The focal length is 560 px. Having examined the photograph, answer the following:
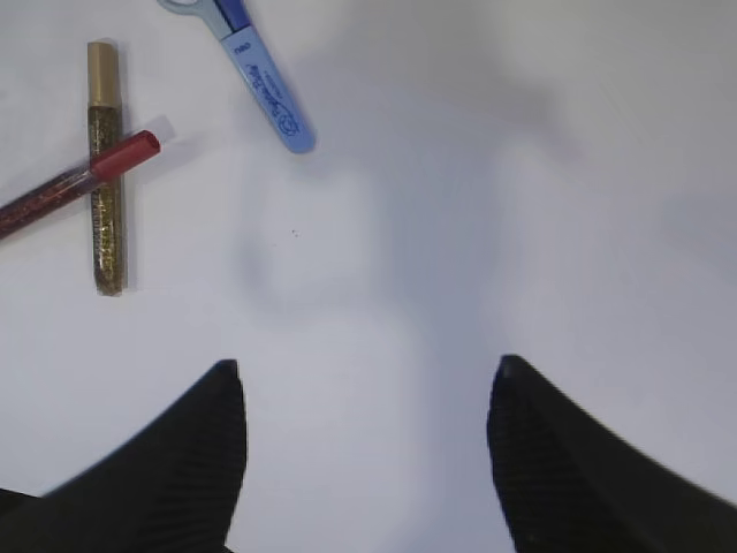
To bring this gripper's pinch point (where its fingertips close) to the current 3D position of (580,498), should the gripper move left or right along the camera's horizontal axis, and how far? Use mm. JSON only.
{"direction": "right", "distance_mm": 29}

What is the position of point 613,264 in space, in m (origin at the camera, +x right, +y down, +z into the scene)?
(0.135, 0.006, 0.317)

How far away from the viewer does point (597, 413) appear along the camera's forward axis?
0.325 meters

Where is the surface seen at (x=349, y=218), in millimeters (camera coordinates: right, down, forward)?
(-12, -20, 310)

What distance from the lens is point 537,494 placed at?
94 millimetres

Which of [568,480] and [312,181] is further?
[312,181]

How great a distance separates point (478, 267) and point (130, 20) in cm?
22.7

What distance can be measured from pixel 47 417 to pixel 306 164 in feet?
0.659

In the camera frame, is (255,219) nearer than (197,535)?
No

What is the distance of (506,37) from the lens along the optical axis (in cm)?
30.4

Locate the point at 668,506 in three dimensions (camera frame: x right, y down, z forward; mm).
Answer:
(36, 30, 68)

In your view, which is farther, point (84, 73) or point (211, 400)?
point (84, 73)

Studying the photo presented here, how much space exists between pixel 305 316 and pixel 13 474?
187 millimetres

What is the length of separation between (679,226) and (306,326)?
0.215 metres

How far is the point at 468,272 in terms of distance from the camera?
315mm

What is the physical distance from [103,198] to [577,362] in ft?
0.891

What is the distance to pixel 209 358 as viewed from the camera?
315 millimetres

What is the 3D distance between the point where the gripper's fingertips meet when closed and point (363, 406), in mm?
208

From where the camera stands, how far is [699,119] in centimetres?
31.1

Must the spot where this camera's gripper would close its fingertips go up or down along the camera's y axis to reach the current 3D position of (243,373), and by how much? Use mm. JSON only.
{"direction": "down", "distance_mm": 41}

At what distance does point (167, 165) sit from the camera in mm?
305

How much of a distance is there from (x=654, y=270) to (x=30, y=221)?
13.17 inches

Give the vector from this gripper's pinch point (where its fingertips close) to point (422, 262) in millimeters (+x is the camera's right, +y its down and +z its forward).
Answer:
(30, -21, 192)

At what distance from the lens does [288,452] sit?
1.056 ft

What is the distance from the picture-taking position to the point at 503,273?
0.316 meters
